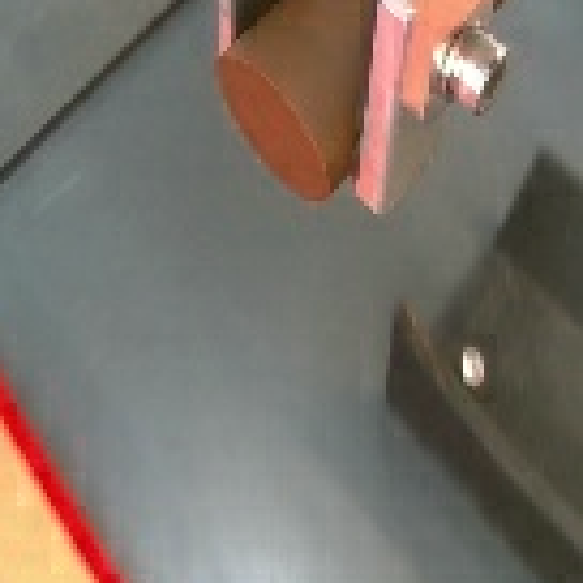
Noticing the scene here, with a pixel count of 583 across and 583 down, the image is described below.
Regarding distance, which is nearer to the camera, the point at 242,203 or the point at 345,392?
the point at 345,392

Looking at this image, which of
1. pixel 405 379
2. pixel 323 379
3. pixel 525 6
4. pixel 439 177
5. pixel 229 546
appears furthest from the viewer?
pixel 525 6

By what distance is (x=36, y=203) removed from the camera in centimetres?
35.4

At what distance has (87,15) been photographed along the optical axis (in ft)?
1.182

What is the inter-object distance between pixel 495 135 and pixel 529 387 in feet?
0.343

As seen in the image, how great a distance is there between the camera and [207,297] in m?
0.328

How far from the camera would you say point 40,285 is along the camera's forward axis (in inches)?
13.28

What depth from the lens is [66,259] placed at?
34.1cm

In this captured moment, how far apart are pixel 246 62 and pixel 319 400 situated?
0.600 ft

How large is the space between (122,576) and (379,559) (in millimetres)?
109

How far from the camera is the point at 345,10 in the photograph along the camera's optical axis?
14.6 cm

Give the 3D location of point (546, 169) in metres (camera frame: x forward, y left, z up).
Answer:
(0.295, -0.112, 0.041)

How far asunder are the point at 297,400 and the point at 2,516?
127 mm

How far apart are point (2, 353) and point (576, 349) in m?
0.268

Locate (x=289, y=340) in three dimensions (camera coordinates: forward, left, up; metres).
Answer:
(0.317, 0.001, -0.017)

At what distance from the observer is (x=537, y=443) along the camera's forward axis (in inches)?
11.24

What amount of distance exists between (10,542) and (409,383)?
0.155 metres

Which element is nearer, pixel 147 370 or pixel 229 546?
pixel 229 546

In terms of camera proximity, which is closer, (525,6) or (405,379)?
(405,379)

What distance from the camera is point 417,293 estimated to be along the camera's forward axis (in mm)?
319

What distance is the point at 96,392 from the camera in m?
0.316

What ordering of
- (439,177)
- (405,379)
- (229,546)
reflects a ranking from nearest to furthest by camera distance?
(405,379)
(229,546)
(439,177)

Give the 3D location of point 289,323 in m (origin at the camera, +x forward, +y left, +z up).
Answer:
(0.320, 0.001, -0.011)
